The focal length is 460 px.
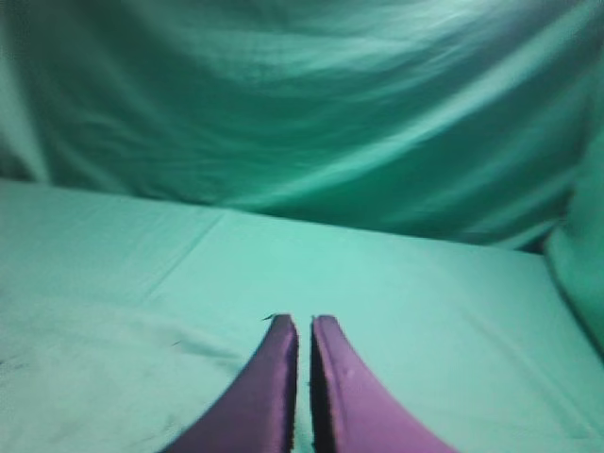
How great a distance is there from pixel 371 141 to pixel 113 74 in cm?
41.7

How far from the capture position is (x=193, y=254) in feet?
2.312

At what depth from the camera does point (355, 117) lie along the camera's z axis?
27.14 inches

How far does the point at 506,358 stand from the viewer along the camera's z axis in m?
0.520

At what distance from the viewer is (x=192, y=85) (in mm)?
716

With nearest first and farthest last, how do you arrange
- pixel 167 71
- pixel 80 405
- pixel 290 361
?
pixel 290 361 < pixel 80 405 < pixel 167 71

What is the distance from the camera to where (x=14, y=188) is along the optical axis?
901mm

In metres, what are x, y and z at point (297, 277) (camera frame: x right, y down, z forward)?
(-0.009, 0.097, 0.657)

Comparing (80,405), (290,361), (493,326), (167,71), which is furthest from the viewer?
(167,71)

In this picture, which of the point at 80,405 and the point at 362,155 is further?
the point at 362,155

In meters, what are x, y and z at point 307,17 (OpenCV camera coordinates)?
(0.004, -0.262, 0.634)

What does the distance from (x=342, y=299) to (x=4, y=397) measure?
1.249ft

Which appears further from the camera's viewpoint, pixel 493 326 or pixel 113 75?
pixel 113 75

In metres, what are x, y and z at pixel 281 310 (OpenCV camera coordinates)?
(-0.028, 0.128, 0.584)

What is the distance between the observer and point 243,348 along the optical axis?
1.697 ft

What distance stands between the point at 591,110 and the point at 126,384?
0.656m

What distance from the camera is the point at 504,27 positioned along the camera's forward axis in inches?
23.36

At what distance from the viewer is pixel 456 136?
2.212 ft

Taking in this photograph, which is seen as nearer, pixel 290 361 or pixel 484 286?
pixel 290 361

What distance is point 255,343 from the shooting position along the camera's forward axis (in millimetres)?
526

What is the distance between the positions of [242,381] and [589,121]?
69.0 cm

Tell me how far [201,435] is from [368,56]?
2.077 ft

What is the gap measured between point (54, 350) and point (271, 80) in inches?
17.60
